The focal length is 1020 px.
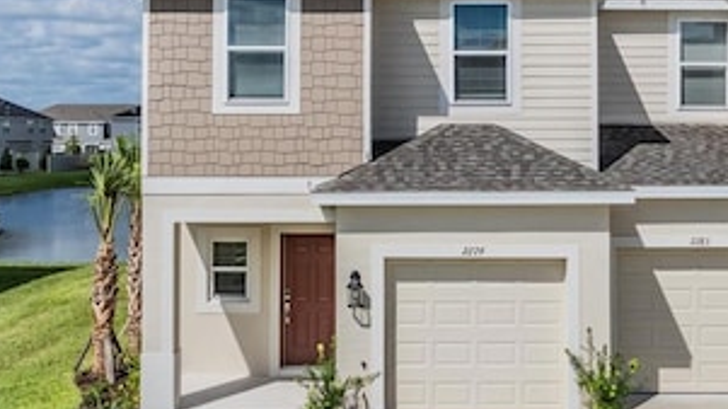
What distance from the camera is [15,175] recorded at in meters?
69.5

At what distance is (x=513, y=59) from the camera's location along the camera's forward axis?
15.3 m

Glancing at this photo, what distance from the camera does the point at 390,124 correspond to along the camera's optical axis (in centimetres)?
1550

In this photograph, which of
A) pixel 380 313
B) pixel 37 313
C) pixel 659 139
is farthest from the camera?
pixel 37 313

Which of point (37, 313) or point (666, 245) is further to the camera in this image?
point (37, 313)

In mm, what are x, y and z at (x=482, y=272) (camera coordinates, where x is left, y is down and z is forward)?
(-1627, 928, 13866)

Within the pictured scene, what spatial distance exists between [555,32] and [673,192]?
2.95m

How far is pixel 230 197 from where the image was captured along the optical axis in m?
14.5

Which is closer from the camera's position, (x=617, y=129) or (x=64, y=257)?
(x=617, y=129)

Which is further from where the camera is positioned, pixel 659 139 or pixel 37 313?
pixel 37 313

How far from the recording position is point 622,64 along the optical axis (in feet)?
55.2

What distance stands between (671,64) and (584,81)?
245 centimetres

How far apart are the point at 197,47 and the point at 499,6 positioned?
4.45 metres

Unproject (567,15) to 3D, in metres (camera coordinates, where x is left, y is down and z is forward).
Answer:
(-3.01, -2.78, 15.16)

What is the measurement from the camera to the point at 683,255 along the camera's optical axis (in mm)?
14748

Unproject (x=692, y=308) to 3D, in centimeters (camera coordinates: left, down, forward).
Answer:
(-489, 154, 1479)

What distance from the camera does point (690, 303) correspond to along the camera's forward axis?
14.8m

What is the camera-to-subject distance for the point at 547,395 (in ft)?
45.0

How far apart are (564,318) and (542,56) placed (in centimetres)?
405

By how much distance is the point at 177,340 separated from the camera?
47.2 feet

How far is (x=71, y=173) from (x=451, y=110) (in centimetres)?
6092

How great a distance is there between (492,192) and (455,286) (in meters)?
1.41

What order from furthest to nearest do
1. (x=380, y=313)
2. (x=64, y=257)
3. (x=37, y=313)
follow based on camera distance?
(x=64, y=257) > (x=37, y=313) > (x=380, y=313)
